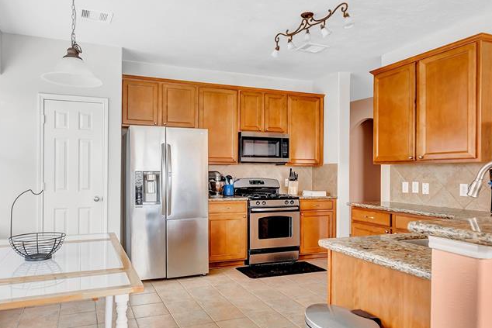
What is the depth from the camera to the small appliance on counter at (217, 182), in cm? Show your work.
Opposite edges: (216, 170), (216, 197)
Physical size across the view ≈ 37.8 cm
Size in the image = 197 − 170 = 27 px
Focal length ≈ 360 px
Distance from the camera = focal length × physical size ÷ size in the image = 360 × 37.8 ÷ 27 = 504.0 cm
